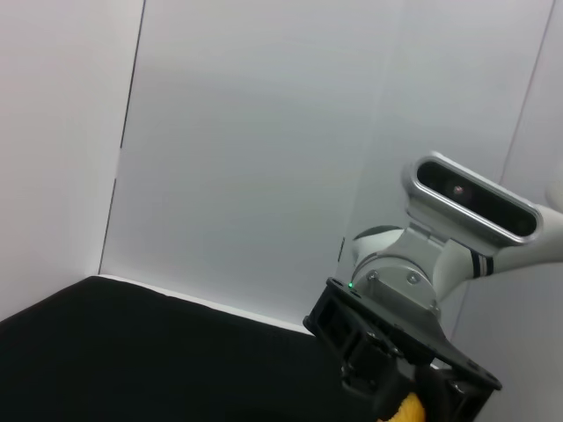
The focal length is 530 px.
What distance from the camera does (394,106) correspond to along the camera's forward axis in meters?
0.833

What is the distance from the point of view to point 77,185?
76.9 cm

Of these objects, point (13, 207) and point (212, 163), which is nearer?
point (13, 207)

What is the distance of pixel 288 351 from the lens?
785 millimetres

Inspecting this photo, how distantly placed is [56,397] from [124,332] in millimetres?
175

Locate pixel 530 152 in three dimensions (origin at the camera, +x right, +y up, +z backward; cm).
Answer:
(45.3, 10.8, -96.1)

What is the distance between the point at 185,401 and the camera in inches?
23.60

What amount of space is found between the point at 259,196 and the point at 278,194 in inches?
1.18

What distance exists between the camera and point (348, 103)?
0.831 meters

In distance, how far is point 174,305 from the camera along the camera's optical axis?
85.3cm

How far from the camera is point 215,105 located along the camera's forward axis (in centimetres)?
84.5

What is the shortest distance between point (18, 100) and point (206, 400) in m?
0.399

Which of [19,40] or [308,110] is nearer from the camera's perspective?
[19,40]

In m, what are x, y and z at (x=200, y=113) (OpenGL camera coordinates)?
(-0.119, 0.158, -0.848)

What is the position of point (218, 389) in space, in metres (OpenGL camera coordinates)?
(-0.068, -0.210, -0.641)

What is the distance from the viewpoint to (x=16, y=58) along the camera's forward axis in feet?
1.932

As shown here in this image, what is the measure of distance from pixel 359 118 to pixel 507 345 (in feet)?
1.684

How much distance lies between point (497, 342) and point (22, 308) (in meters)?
0.812

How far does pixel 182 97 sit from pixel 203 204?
17.3 centimetres

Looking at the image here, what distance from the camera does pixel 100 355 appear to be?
653 millimetres
